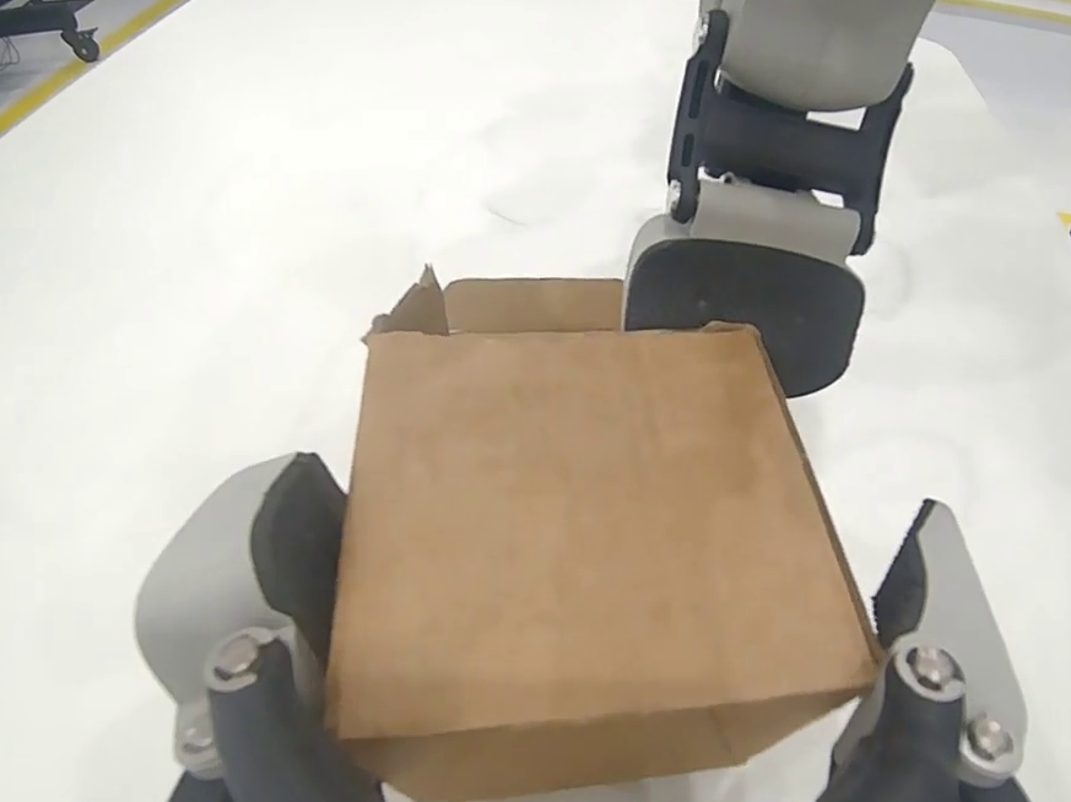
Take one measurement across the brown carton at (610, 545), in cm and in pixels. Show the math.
Physical size ~ 7.9 cm
Edges: (343, 532), (846, 557)
Size in pixels = sqrt((846 - 343)**2 + (557 - 532)**2) = 504 px
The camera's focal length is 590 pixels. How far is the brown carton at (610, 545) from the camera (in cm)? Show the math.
Distance = focal length * physical size / size in pixels = 590 * 7.9 / 504 = 9.2 cm
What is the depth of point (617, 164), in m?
0.311
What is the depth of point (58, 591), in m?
0.162
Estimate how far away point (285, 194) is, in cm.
27.8
